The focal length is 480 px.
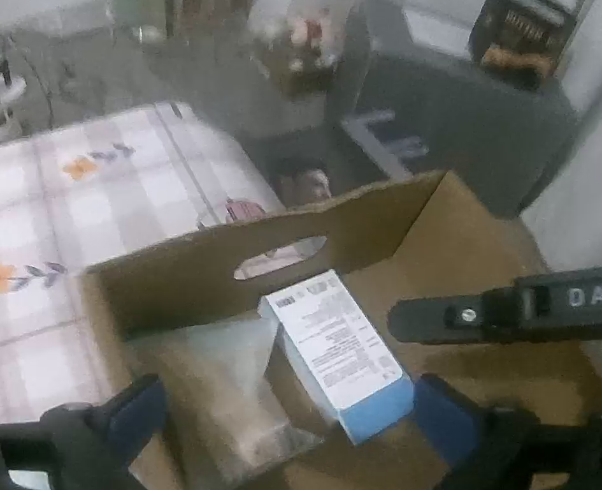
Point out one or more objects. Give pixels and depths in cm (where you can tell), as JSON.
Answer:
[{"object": "open cardboard box", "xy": [183, 257], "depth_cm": 27.6}, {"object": "clear plastic bag", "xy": [222, 385]}, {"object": "blue-and-white packet", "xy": [336, 346], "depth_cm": 34.3}]

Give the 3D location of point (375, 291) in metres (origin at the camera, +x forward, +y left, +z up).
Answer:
(0.402, -0.064, -0.039)

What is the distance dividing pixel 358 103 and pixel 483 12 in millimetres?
366

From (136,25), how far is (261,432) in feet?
5.074

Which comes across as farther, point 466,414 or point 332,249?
point 332,249

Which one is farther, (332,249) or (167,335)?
(332,249)

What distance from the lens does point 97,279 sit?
0.238m

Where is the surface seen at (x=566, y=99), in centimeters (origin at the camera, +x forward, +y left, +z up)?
(99.2, -64.7, 36.3)

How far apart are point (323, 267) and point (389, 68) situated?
0.671 metres

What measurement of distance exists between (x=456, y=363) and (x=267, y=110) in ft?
3.663

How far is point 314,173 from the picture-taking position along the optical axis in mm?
560

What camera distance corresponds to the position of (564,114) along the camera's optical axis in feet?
3.107

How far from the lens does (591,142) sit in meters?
0.971

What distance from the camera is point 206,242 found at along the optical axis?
278mm

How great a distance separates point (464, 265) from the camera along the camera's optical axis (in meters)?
0.360

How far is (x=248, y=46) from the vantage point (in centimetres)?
150.6

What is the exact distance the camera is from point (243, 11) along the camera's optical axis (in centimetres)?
151.5

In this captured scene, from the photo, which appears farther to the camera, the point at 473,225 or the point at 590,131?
the point at 590,131
